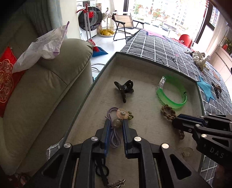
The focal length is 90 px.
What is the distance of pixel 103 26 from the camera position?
1.473 m

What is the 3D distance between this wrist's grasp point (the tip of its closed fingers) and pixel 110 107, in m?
0.026

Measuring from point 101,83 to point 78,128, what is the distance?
8.4 centimetres

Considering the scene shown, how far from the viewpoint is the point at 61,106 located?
37.2 centimetres

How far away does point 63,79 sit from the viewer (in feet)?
1.046

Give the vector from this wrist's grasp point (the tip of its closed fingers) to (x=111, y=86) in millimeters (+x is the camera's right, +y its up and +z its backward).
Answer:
(-9, 58, -32)

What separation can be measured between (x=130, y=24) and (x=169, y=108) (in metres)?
1.724

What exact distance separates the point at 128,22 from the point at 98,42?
681mm

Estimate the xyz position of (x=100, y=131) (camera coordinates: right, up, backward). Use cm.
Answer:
(-1.9, -3.7, -9.7)

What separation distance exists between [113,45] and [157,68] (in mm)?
1429

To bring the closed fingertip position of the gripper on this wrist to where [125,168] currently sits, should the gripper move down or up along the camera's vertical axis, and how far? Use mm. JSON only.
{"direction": "down", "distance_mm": 62}

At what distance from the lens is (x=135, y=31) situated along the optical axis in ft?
3.840

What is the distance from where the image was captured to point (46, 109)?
28.8 centimetres

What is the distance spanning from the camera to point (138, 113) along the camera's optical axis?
0.459 feet

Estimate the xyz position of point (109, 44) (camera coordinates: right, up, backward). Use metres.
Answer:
(-0.130, 0.944, -1.335)

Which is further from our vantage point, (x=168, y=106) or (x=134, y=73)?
(x=134, y=73)

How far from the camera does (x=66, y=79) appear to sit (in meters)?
0.327

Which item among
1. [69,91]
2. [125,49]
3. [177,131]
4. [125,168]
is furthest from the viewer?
[69,91]

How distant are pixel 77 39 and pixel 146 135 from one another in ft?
1.675

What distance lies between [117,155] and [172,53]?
39.0cm

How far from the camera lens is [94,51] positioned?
105.3 centimetres

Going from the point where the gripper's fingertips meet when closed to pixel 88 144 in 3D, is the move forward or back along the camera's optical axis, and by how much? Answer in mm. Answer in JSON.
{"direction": "back", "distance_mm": 60}

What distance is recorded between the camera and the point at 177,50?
305mm

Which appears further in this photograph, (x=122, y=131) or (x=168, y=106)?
(x=168, y=106)

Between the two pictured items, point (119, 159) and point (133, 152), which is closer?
point (133, 152)

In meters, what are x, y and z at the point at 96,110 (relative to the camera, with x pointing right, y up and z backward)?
(-0.032, -0.019, -0.138)

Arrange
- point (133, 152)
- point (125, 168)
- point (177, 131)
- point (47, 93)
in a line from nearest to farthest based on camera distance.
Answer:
point (133, 152)
point (125, 168)
point (177, 131)
point (47, 93)
